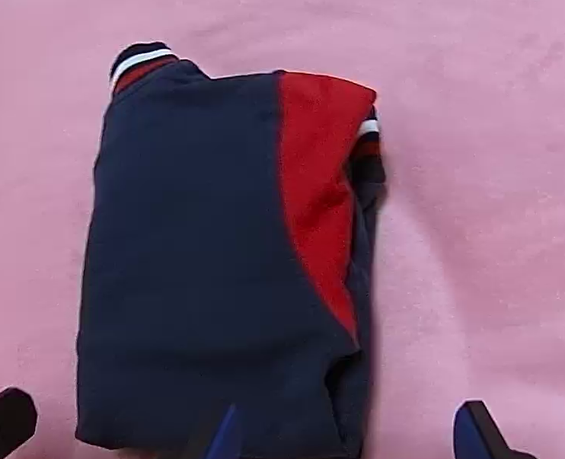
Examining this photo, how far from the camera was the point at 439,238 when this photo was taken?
0.703 ft

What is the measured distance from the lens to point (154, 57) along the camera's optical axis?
9.94 inches

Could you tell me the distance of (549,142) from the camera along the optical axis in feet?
0.688

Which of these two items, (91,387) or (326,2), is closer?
(91,387)

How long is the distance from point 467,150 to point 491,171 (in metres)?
0.017

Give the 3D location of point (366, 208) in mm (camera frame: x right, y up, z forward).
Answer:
(41, 10, 225)

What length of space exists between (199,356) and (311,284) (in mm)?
61

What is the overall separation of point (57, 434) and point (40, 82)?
11.61 inches

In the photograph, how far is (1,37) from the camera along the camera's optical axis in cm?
44.7

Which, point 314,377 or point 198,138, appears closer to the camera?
point 314,377

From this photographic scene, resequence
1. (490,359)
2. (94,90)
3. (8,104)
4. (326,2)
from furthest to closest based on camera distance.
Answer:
(8,104)
(94,90)
(326,2)
(490,359)

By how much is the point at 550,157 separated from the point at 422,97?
3.02 inches

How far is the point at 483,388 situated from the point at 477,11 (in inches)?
8.81

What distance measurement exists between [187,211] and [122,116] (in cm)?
7.5

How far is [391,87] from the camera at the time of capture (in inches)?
9.88

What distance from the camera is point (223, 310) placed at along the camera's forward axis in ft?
0.669

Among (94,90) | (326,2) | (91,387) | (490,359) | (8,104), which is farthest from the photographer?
(8,104)

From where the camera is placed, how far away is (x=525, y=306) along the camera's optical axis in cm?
19.0

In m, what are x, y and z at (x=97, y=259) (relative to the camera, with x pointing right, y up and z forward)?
(-0.096, -0.014, 0.229)

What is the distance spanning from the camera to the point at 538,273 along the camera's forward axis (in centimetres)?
19.2

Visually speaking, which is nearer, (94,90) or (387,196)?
(387,196)

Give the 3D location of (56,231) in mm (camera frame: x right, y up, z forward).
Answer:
(-155, 2, 294)

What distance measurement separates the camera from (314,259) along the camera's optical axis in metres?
0.201
